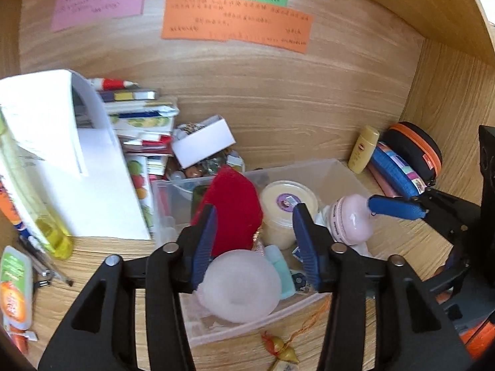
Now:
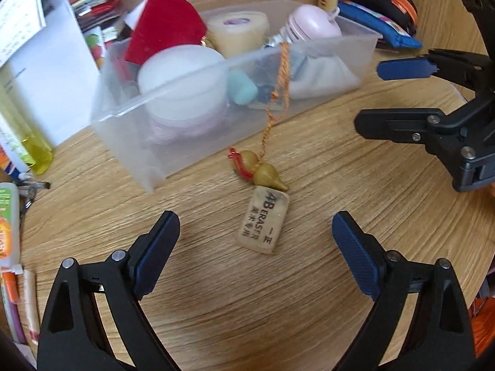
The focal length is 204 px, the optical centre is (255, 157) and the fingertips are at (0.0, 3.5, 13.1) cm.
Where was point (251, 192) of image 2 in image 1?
[273, 360]
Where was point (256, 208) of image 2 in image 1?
out of view
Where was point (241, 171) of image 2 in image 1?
[269, 350]
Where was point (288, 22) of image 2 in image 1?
[334, 209]
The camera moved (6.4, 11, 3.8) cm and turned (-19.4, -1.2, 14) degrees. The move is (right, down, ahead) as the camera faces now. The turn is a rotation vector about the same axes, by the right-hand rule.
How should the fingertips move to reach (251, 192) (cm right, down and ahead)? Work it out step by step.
Match in image 1: (273, 360)
Lens distortion: too large to triangulate
Estimated depth ≈ 14.1 cm
Right of the camera = (x - centre x) * depth / focal length = (251 - 255) * 14.1 / 204 = -0.3 cm
Down from the camera = (y - centre y) * depth / focal length = (192 - 157) * 14.1 / 204 = 2.4 cm
From the fingertips = (right, down, depth) - fingertips = (-0.3, 2.4, 14.1) - (0.0, 3.5, 13.1) = (-0.3, -1.1, 1.0) cm
Between the fingers? maybe
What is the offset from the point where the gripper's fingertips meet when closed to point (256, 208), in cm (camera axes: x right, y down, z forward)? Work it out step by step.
Match in image 1: out of view, so can't triangulate
Estimated depth ≈ 12.2 cm
Right of the camera = (x - centre x) * depth / focal length = (256 - 255) * 12.2 / 204 = 0.1 cm
Down from the camera = (y - centre y) * depth / focal length = (208 - 157) * 12.2 / 204 = 3.0 cm
From the fingertips = (right, down, depth) - fingertips = (0.1, 3.0, 12.2) - (0.0, 3.5, 13.1) = (0.1, -0.5, -0.9) cm
Between the fingers? yes
